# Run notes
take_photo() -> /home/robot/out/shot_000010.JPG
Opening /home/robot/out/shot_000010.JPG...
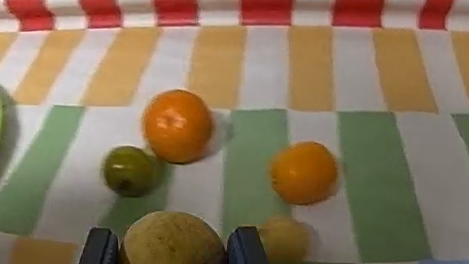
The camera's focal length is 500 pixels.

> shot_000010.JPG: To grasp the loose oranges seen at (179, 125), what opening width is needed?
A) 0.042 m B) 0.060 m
A
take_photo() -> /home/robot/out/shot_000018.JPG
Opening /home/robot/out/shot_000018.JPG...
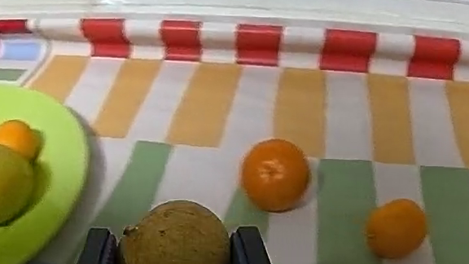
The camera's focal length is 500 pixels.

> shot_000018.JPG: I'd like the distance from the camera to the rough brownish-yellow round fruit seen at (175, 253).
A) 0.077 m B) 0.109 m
B
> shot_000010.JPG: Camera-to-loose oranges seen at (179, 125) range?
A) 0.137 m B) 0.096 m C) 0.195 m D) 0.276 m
D
